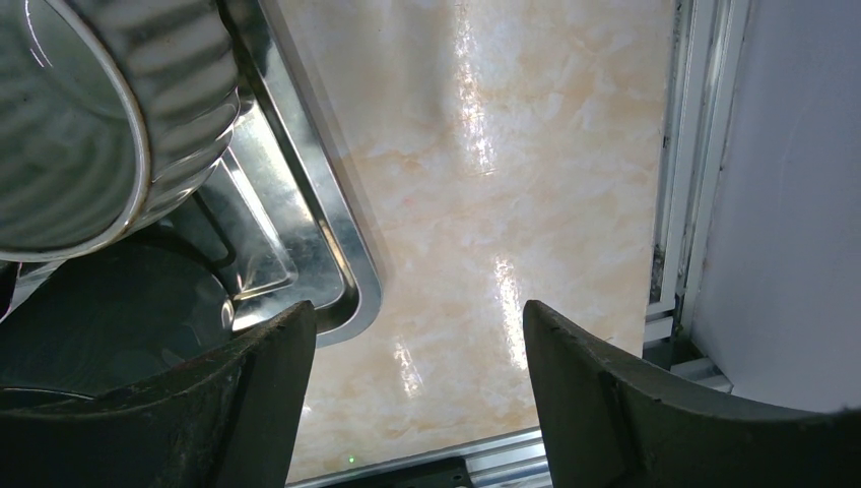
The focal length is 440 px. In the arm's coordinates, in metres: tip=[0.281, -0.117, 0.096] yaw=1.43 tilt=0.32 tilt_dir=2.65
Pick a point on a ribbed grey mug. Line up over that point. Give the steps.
Ribbed grey mug: at (138, 117)
Where the gripper would land: (403, 199)
Gap right in the picture ≈ -0.067 m
Gap up in the picture ≈ 0.066 m
Picture right, in the arm's axes = (cos(yaw), sin(yaw)) = (cos(1.43), sin(1.43)) = (0.140, 0.990)
Picture up, in the arm's axes = (-sin(yaw), cos(yaw)) = (-0.990, 0.140)
Move = gap right · picture right + gap up · picture up = -0.067 · (0.140, 0.990) + 0.066 · (-0.990, 0.140) = (-0.075, -0.057) m
New position = tip + move = (0.281, -0.117) + (-0.075, -0.057) = (0.206, -0.174) m
Length of the move = √((-0.075)² + (-0.057)²) = 0.094 m
Lined up before moving (within 0.02 m)? 0.094 ≥ 0.02, so no
